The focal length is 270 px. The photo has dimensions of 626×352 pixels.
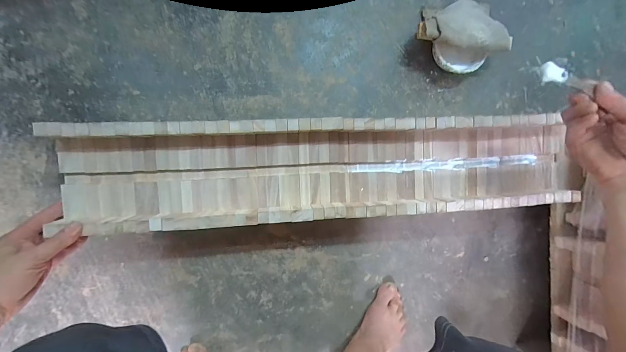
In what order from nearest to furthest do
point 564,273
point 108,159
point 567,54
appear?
point 108,159 < point 564,273 < point 567,54

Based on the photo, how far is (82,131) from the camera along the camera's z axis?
0.385m

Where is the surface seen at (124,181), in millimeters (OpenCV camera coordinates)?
(-299, 9, 436)

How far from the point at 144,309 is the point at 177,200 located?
28.5 cm

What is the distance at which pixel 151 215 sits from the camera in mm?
438

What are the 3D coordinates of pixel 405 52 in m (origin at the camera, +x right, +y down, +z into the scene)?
(0.198, -0.265, 0.587)

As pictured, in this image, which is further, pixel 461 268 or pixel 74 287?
pixel 461 268

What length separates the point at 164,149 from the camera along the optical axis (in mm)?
437

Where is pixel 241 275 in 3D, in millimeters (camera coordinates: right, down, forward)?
(-151, 209, 575)

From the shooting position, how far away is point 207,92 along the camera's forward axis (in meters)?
0.540

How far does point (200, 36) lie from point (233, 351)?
2.116 feet

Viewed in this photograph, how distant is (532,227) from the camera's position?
658mm

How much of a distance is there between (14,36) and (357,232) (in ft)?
2.439

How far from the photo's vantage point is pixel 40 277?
1.219 ft

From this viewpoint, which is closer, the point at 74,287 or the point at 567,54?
the point at 74,287

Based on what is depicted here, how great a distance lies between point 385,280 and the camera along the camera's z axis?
61.3 cm

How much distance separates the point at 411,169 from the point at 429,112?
7.41 inches

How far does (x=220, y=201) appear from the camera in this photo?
45.4 cm

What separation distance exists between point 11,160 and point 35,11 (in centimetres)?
27.3

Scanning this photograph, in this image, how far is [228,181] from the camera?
458mm

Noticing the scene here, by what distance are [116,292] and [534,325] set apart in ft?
3.089

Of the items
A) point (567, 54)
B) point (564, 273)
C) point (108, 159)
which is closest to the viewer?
point (108, 159)

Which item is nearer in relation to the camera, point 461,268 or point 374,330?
point 374,330
